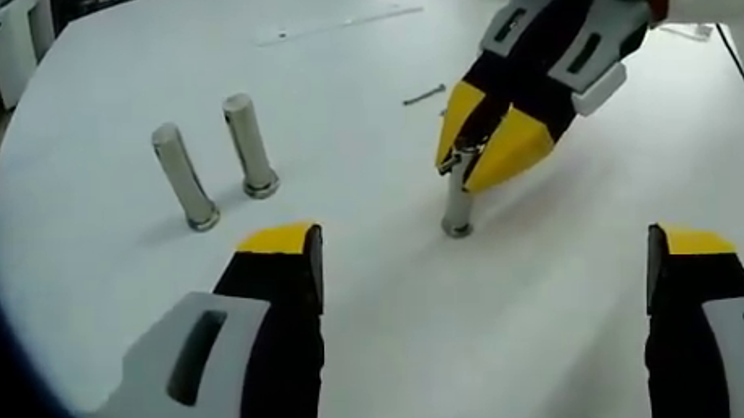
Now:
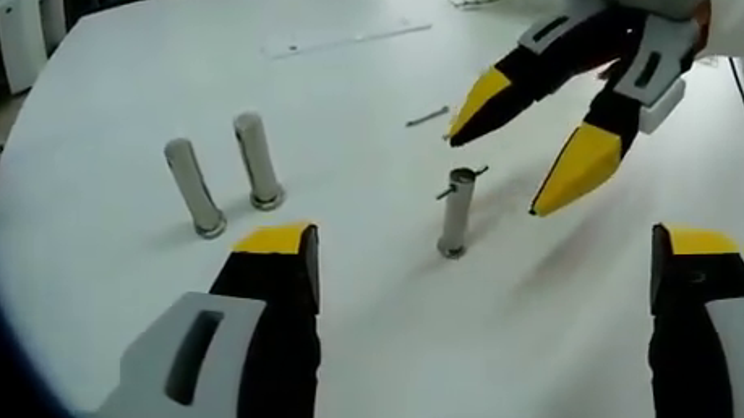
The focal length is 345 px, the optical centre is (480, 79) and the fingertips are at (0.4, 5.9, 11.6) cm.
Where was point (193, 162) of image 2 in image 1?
[182, 151]
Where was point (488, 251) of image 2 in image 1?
[495, 229]
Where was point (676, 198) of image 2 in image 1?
[678, 178]
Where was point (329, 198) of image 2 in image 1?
[325, 180]
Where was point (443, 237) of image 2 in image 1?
[447, 216]
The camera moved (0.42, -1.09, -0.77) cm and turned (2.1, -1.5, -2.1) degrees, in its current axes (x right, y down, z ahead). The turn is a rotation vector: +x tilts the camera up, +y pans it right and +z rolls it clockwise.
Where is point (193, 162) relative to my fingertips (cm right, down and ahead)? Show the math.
In image 1: (182, 151)
Lens distortion: too large to triangulate
Depth ≈ 14.1 cm
Right of the camera ≈ -16.3 cm
Down from the camera ≈ 4.7 cm
Offset = (right, down, depth) − fingertips = (-16.3, 4.7, 14.1) − (0.4, 5.9, 11.6) = (-16.7, -1.2, 2.5) cm
Between the fingers? no
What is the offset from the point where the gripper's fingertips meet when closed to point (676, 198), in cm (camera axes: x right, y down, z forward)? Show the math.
In image 1: (678, 178)
Lens distortion: too large to triangulate
Depth ≈ 26.7 cm
Right of the camera ≈ 18.1 cm
Down from the camera ≈ 10.9 cm
Offset = (right, down, depth) − fingertips = (18.1, 10.9, 26.7) − (0.4, 5.9, 11.6) = (17.7, 5.0, 15.1) cm
Between the fingers? no
